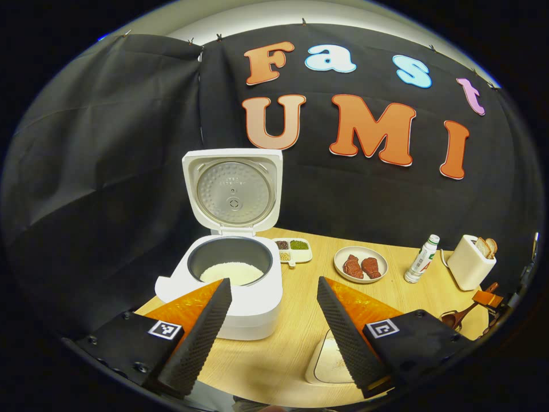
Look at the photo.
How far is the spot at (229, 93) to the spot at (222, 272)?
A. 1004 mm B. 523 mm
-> A.
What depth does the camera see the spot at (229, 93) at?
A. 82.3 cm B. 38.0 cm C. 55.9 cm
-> A.
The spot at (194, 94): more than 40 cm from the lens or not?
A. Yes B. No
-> A.
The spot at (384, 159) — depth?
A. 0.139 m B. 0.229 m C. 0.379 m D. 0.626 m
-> D.
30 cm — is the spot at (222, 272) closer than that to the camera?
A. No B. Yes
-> A.
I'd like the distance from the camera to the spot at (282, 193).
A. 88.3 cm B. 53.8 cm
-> A.
